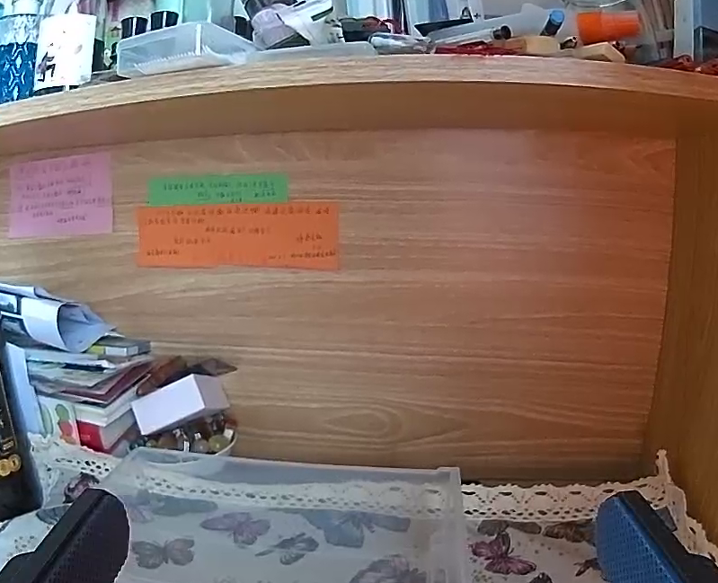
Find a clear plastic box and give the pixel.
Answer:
(285, 556)

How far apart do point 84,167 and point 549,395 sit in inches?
20.81

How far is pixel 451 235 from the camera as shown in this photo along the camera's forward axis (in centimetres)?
49.9

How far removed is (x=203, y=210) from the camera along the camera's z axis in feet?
1.715

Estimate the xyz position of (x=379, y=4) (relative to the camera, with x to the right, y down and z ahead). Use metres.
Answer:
(0.017, -0.248, 0.433)

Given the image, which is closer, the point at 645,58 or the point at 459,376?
the point at 645,58

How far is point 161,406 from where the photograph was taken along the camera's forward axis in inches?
19.03

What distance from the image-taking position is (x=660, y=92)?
0.254 meters

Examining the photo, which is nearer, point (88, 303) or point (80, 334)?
point (80, 334)

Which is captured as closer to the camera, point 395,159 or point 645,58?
point 645,58

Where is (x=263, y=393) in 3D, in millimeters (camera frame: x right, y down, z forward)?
(-96, 103, 549)

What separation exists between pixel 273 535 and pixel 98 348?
251mm

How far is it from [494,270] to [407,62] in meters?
0.269

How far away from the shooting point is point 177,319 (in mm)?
548

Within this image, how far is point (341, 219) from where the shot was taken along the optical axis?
509 mm

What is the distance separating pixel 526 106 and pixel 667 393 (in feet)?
0.980

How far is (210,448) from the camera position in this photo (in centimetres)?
48.5

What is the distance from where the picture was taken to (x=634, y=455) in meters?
0.505
